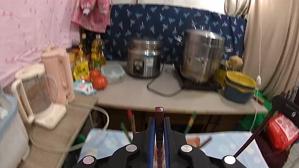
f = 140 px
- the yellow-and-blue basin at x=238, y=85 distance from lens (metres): 0.732
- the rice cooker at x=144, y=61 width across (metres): 0.219
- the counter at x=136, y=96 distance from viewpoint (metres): 0.755
